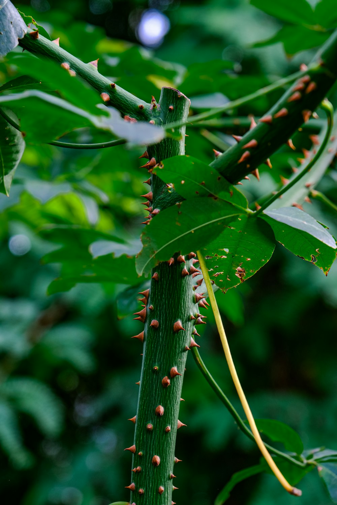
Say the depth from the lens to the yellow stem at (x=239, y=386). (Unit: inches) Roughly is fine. 16 inches
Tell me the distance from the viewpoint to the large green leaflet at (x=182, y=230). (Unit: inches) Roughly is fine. 15 inches
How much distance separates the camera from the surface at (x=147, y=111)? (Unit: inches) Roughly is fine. 16 inches
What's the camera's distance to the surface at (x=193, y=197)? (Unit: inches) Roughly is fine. 15 inches
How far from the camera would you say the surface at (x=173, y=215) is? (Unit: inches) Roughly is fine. 15 inches
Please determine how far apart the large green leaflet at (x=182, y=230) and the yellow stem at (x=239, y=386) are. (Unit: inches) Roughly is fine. 5 inches
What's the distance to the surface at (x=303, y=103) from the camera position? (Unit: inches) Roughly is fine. 14 inches
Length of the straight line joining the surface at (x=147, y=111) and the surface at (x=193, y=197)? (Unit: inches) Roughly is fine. 3 inches
